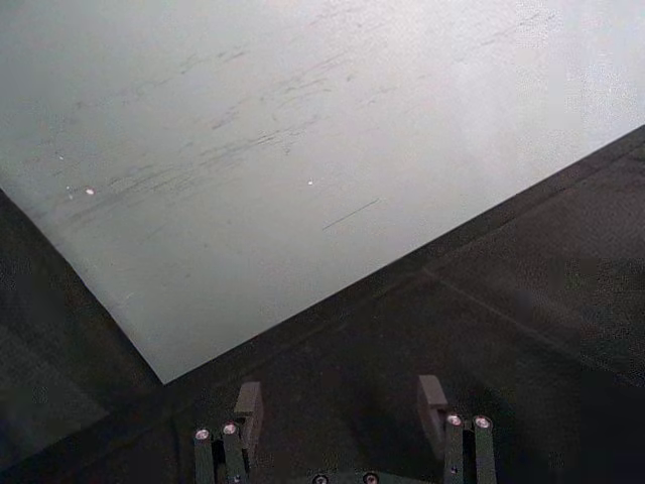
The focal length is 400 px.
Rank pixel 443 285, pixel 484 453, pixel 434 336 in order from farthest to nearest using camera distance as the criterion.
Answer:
pixel 443 285 > pixel 434 336 > pixel 484 453

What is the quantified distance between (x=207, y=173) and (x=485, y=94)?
561 mm

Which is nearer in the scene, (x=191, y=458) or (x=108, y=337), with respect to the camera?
(x=191, y=458)

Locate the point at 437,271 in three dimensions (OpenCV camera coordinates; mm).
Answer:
(118, 37, 411)

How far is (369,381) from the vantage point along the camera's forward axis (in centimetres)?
32.2

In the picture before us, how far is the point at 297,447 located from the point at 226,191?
474mm

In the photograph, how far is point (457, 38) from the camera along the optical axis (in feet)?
2.403

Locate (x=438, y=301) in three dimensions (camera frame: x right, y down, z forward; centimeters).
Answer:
(10.8, 6.2, 37.3)

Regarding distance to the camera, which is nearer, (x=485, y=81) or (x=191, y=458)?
(x=191, y=458)

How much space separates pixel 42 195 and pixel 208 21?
1.183ft

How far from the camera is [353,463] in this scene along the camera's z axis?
0.873 feet

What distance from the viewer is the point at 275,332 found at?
427 mm

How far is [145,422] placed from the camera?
0.383 metres

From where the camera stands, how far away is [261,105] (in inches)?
25.77

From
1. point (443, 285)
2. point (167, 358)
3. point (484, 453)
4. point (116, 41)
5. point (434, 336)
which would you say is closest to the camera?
point (484, 453)

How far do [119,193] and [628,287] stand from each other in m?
0.657

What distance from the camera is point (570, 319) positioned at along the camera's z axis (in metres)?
0.307

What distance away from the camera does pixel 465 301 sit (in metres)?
0.361

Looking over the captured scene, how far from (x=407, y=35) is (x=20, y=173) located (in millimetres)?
661

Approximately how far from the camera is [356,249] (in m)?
0.798

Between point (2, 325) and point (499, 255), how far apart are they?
638mm

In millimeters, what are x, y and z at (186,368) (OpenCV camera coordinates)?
(-262, 252, 755)

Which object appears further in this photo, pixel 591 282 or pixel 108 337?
pixel 108 337
